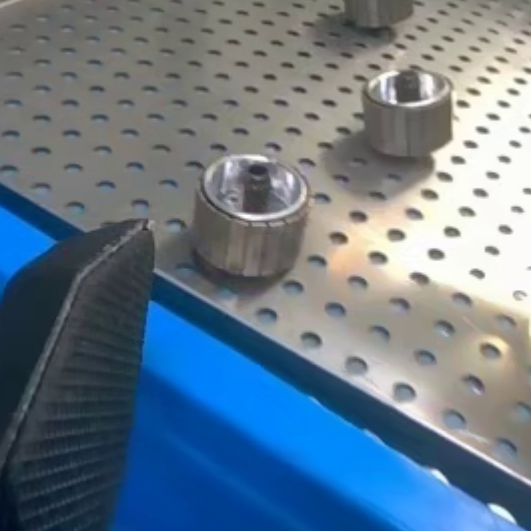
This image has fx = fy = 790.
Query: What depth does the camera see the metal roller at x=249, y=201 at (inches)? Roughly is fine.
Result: It's about 9 inches away.
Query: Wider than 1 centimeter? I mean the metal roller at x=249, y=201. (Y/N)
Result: Y
